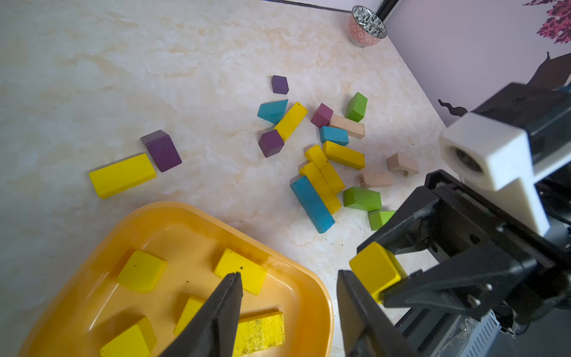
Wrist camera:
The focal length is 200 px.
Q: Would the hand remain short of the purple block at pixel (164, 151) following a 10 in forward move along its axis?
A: no
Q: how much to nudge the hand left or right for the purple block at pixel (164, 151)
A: left 0.165 m
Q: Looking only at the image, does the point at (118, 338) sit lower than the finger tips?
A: yes
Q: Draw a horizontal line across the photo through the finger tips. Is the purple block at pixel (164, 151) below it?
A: no
